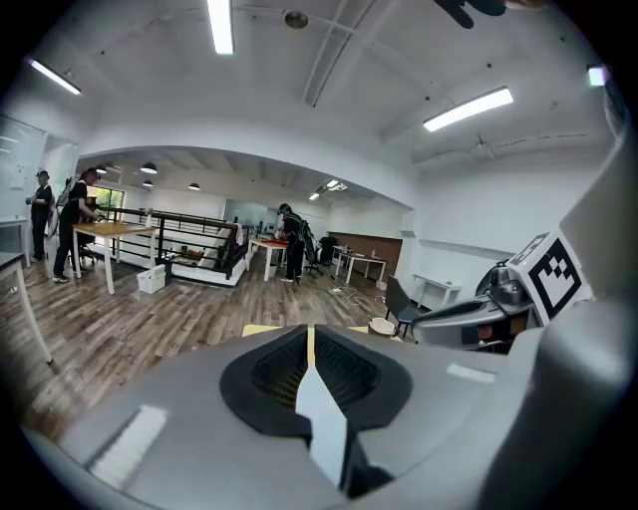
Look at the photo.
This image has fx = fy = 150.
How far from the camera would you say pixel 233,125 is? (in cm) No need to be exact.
190 cm
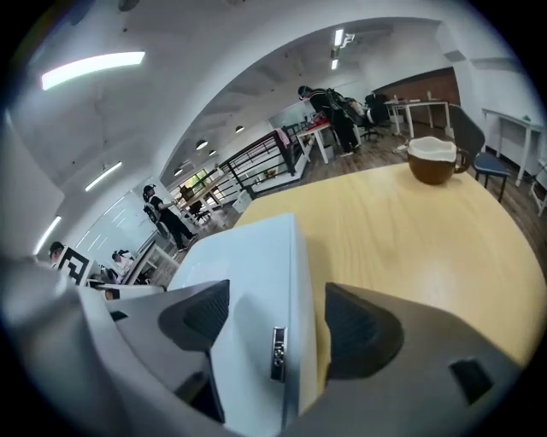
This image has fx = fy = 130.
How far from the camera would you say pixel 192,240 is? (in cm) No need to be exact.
300 cm
